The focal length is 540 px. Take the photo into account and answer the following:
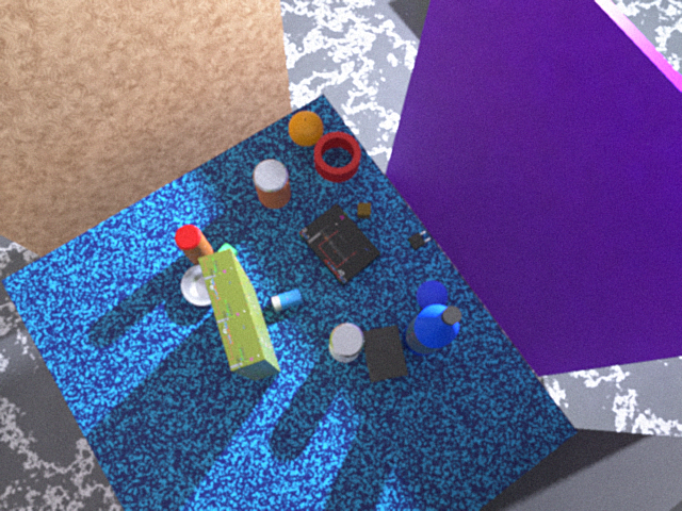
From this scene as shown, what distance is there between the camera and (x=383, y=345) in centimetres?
112.2

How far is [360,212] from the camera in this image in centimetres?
121.4

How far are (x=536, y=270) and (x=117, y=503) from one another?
157.9 centimetres

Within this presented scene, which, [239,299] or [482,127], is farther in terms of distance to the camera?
[482,127]

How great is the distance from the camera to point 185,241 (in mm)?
1074

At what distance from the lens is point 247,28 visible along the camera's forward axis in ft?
4.161

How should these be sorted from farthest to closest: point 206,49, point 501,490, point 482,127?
point 482,127 > point 206,49 > point 501,490

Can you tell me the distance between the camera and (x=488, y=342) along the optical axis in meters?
1.172

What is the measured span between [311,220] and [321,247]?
0.265 ft

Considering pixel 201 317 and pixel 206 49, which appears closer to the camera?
pixel 201 317

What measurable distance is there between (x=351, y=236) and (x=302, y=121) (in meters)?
0.282

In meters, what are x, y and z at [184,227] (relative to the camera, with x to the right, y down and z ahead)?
(-0.311, -0.056, 1.082)

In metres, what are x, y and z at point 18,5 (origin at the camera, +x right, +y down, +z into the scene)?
(-0.529, -0.410, 0.891)

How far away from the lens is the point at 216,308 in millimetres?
864

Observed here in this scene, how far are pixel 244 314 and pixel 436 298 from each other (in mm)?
441

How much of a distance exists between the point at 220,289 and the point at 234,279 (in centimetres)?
2.8

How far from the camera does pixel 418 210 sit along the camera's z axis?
212.4 centimetres

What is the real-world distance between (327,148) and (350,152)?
5.4 cm

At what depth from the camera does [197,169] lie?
126.0 centimetres

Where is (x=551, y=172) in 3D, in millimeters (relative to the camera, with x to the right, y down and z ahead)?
(482, -189, 1243)

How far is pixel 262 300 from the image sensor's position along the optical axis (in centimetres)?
118.2

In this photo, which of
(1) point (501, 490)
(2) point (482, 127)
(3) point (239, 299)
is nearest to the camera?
(3) point (239, 299)
